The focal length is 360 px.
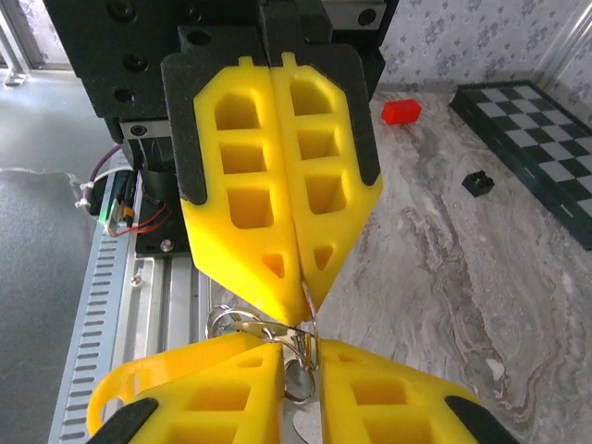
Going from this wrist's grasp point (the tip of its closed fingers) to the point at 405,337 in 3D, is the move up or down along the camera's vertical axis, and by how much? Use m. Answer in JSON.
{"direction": "down", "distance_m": 0.088}

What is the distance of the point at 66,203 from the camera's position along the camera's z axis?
1.440 feet

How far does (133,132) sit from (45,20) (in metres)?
0.623

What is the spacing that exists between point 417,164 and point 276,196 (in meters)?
0.532

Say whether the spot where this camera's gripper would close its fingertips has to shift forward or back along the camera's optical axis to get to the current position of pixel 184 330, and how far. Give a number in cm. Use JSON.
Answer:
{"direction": "forward", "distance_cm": 26.8}

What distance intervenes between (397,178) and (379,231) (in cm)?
11.3

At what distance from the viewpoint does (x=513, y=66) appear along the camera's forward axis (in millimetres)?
775

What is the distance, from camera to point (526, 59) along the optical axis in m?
0.768

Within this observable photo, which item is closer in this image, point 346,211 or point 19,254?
point 346,211

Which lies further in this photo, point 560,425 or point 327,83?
point 560,425

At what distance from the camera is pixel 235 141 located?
8.6 centimetres

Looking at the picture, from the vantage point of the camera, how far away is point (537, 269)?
1.537ft

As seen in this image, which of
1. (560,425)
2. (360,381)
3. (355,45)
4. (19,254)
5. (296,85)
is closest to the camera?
(360,381)

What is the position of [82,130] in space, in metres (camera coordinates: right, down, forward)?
(-0.313, -0.134, 0.522)

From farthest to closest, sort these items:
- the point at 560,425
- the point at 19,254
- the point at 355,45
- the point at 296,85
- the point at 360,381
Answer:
1. the point at 19,254
2. the point at 560,425
3. the point at 355,45
4. the point at 296,85
5. the point at 360,381

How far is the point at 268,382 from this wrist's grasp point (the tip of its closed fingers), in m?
0.024

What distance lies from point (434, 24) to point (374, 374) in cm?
76.3

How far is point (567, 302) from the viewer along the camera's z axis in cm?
44.2

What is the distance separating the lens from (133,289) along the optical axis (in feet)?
1.258

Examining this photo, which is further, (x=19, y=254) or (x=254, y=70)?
(x=19, y=254)

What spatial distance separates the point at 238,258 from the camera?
0.270ft

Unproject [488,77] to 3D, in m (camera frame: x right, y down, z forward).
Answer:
(0.422, -0.320, 0.789)

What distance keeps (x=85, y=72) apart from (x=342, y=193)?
3.20 inches

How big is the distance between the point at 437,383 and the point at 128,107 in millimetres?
118

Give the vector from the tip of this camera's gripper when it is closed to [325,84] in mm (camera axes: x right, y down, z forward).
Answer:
(6, -71, 1)

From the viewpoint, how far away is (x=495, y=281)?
0.448m

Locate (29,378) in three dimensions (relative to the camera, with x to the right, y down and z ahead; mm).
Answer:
(-238, 139, 318)
